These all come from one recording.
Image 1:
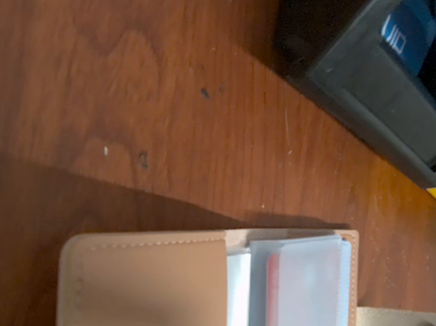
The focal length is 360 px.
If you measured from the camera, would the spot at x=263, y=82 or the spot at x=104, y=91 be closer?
the spot at x=104, y=91
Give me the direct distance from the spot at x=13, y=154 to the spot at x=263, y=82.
9.9 centimeters
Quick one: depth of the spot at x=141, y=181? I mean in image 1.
11.9 centimeters
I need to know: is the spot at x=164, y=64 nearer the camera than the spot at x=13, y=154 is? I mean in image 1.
no
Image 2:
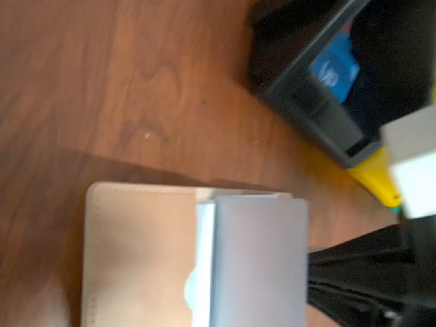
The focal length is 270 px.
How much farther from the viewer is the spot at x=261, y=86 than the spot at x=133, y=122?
2.6 centimeters
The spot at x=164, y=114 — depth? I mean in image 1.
12.7 centimeters
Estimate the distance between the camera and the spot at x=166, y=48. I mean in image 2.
14.9 centimeters
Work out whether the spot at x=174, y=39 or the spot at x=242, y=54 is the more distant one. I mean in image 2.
the spot at x=242, y=54
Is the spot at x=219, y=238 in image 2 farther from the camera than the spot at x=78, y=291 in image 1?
yes
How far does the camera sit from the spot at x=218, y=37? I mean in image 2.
17.5 centimeters
